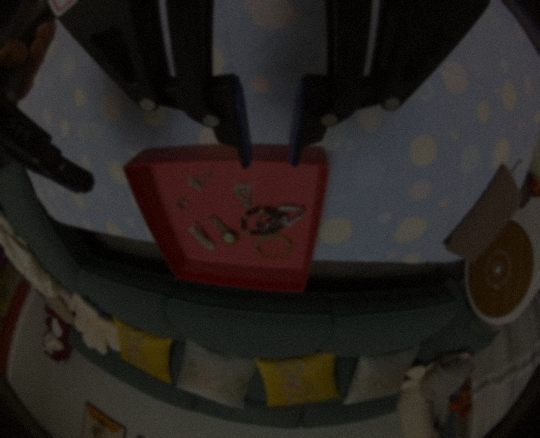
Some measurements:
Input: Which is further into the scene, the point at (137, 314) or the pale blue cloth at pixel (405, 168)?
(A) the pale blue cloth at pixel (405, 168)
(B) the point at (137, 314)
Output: (B) the point at (137, 314)
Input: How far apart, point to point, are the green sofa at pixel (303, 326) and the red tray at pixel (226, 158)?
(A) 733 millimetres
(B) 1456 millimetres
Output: (A) 733 millimetres
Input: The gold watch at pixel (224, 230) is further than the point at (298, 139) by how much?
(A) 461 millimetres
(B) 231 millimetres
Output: (B) 231 millimetres
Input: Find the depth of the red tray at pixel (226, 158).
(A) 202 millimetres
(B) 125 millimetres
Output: (A) 202 millimetres
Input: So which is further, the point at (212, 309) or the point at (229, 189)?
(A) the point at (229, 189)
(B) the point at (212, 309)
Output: (B) the point at (212, 309)
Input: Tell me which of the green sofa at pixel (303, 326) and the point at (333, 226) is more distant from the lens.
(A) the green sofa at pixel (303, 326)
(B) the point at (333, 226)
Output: (A) the green sofa at pixel (303, 326)
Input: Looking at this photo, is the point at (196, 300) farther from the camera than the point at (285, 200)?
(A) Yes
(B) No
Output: (A) Yes
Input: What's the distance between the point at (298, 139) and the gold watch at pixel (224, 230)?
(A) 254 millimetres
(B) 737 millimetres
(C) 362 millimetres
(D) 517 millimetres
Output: (A) 254 millimetres
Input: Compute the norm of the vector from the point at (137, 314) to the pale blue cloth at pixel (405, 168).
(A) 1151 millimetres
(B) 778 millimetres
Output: (A) 1151 millimetres
